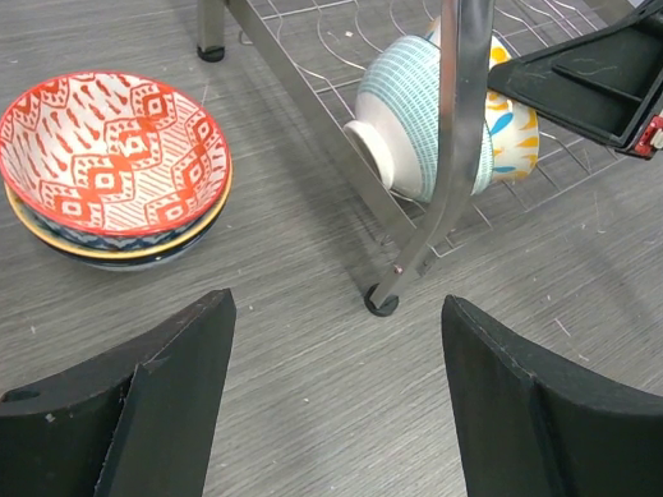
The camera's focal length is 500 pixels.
In this photo, of the point at (634, 47) and the point at (392, 449), the more distant one is the point at (392, 449).
The point at (547, 59) is at a depth of 0.27 m.
In this image, the depth of the point at (479, 254) is roughly 0.39 m.
The range from the camera to the point at (320, 297) is 0.35 m.
Seen from the camera, the point at (55, 61) lies at a depth of 0.39 m.
The z-distance from the camera to the point at (392, 164) is 0.30 m.
The actual distance between the point at (547, 59) and the point at (55, 61) is close to 0.36 m.
